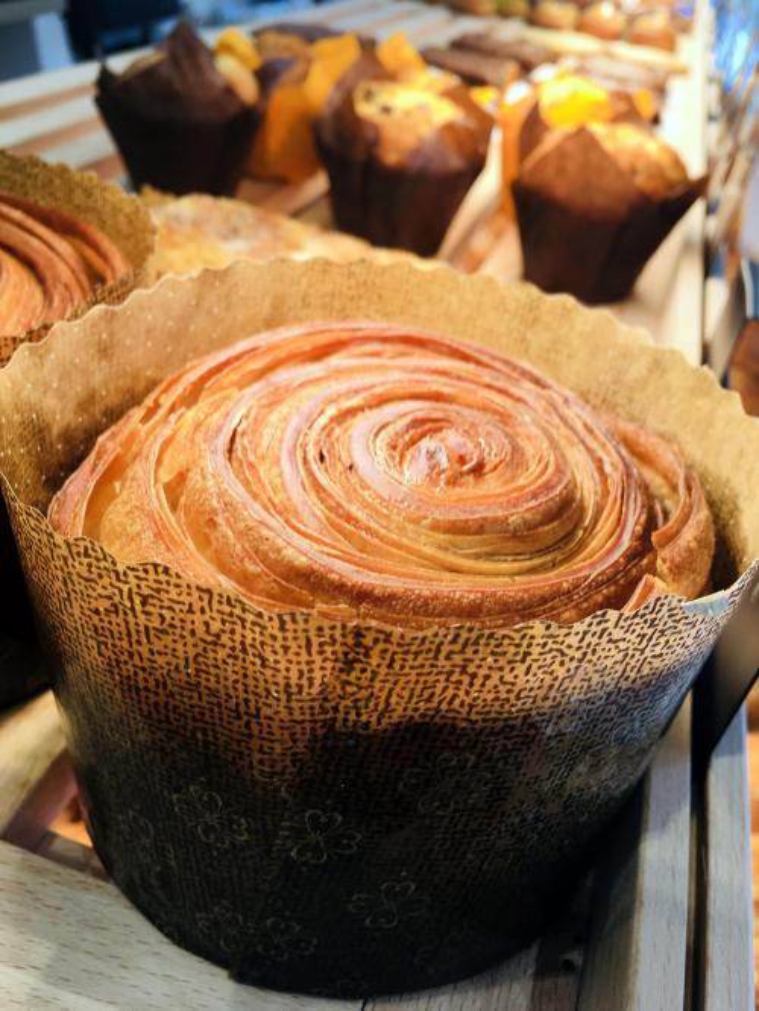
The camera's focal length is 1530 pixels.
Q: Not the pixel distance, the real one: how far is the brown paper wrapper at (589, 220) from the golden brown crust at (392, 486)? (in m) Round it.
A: 0.26 metres
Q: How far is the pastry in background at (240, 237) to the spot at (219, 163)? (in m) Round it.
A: 0.06 metres
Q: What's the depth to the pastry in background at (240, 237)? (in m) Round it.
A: 0.59 metres
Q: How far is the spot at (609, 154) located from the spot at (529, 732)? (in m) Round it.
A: 0.31 metres
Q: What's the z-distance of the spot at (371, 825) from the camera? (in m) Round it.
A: 0.37 metres
